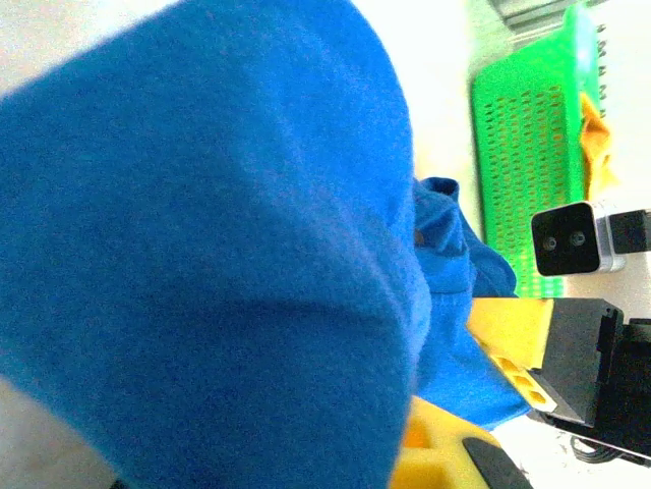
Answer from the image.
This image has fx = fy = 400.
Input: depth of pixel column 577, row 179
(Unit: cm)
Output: 35.1 centimeters
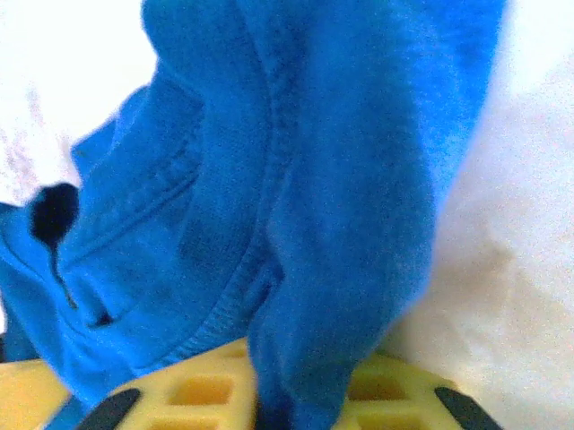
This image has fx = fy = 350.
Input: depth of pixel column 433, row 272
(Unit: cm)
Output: 6.6 centimeters
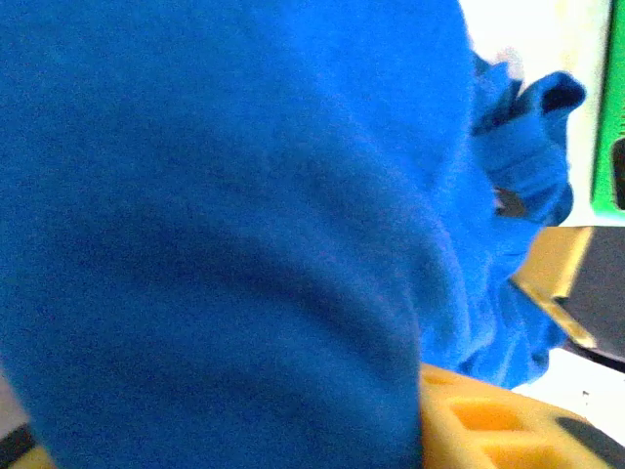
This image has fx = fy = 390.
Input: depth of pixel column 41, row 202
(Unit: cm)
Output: 5.2 centimeters
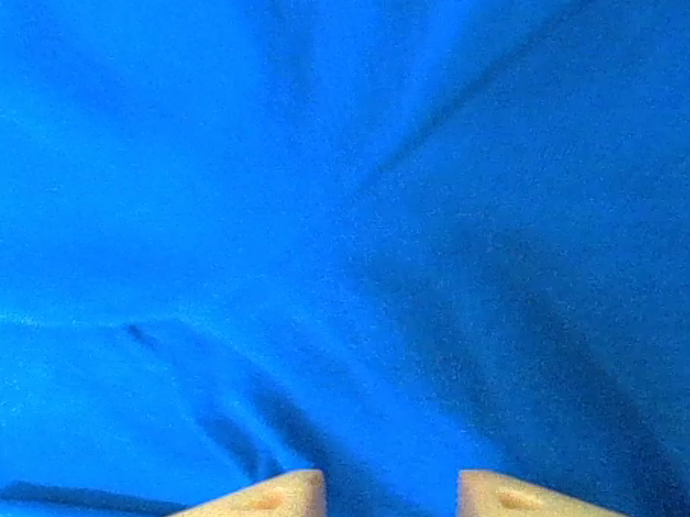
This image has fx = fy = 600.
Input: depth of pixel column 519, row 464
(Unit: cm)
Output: 11.1 centimeters
